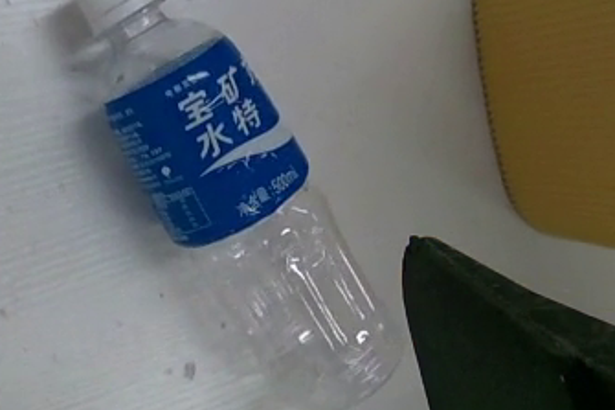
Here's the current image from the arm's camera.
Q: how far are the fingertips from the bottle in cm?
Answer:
around 12.4cm
